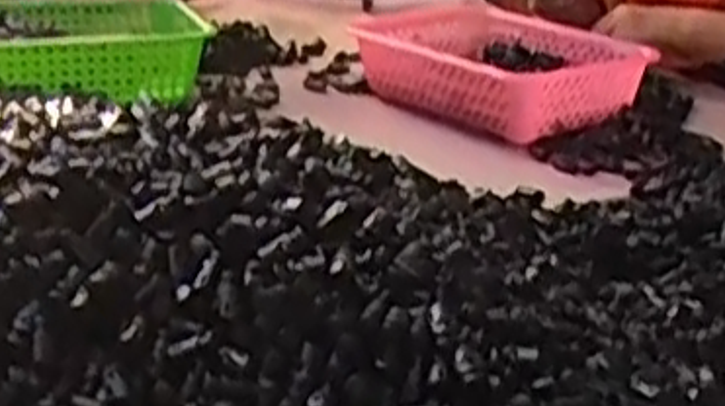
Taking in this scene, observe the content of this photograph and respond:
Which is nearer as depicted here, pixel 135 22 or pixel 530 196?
pixel 530 196

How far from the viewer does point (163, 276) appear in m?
0.61

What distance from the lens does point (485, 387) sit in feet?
1.81

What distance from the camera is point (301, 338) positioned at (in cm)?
57.8

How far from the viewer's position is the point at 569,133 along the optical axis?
112.7 cm

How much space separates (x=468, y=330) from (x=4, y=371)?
23.5 centimetres

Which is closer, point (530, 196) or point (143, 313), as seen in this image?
point (143, 313)

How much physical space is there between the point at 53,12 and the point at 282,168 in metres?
0.73

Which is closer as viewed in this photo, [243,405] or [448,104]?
[243,405]

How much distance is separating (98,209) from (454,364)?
0.730ft

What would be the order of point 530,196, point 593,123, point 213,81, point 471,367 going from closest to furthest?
point 471,367 < point 530,196 < point 593,123 < point 213,81

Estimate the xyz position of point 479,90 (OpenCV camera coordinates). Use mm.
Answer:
(115, -110, 1116)

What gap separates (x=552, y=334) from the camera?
605 mm

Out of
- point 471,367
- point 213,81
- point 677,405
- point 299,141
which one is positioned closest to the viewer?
point 471,367

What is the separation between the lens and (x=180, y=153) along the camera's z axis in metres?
0.70

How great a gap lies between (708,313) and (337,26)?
0.88m

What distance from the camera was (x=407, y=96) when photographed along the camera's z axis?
1.23 meters

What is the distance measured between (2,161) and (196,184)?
115 millimetres

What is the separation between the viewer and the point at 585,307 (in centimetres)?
71.8

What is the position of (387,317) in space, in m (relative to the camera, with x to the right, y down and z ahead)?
(0.013, 0.059, 0.584)

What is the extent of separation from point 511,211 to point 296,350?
367 mm

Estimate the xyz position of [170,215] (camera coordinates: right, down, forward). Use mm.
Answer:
(-106, 7, 639)

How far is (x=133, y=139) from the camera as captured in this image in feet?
2.35
